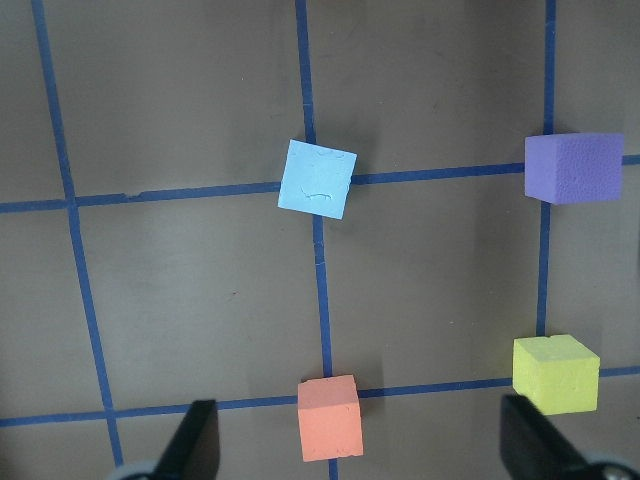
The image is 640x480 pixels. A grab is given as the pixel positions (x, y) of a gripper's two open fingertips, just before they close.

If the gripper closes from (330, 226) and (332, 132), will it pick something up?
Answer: Yes

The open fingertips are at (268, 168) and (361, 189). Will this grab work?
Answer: Yes

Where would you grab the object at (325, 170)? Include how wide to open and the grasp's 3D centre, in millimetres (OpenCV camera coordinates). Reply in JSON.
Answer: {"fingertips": [[273, 168], [357, 186]], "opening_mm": 80, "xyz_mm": [-6, -58, 434]}

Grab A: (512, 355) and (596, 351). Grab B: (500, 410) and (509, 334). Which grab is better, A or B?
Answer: A

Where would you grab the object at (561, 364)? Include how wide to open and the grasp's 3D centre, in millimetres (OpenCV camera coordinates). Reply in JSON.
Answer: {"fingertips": [[533, 402], [580, 335]], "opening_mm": 86, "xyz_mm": [243, 134, 481]}

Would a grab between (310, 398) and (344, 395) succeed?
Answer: No

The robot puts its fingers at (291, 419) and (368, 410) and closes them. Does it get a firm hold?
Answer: Yes

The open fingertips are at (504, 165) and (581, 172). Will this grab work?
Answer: No

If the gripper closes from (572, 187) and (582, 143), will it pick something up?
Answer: No

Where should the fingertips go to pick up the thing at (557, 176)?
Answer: [[546, 210], [593, 123]]

